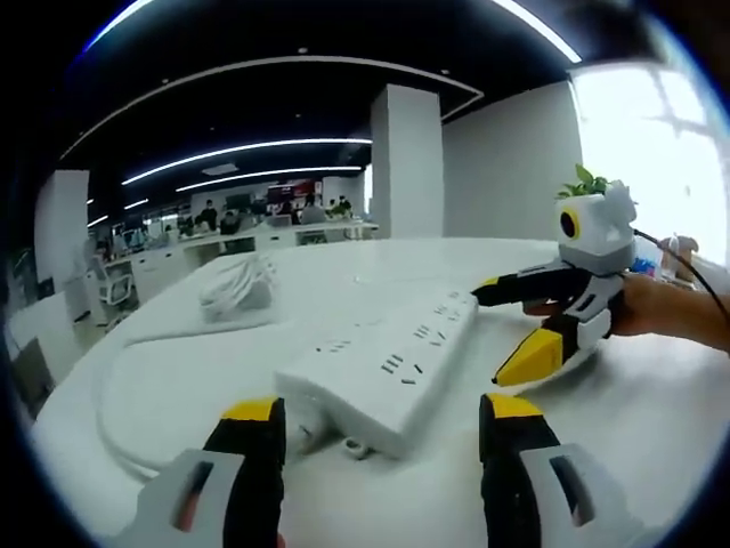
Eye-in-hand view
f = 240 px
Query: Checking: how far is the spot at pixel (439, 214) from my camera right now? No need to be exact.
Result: 2.80 m
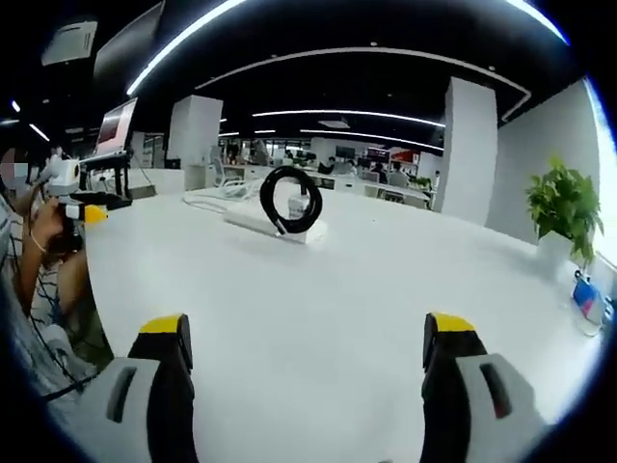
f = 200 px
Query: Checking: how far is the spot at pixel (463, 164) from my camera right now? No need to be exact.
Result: 1.93 m
